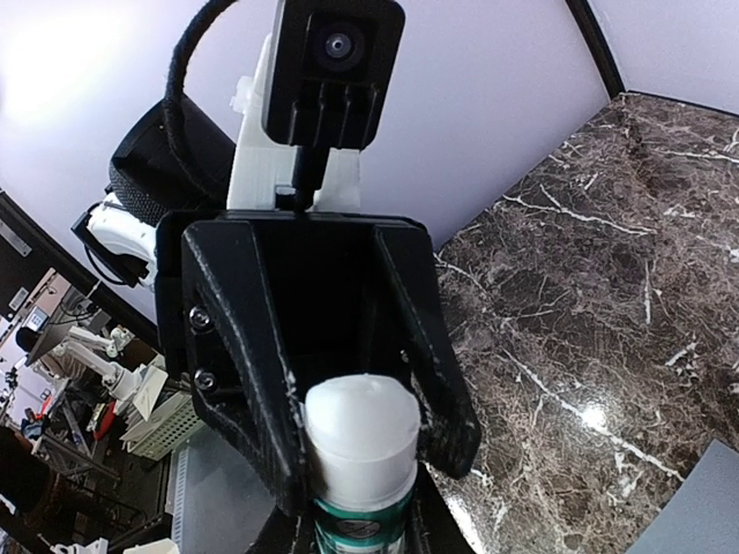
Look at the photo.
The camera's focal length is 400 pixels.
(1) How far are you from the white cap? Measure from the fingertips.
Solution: About 4.3 centimetres.
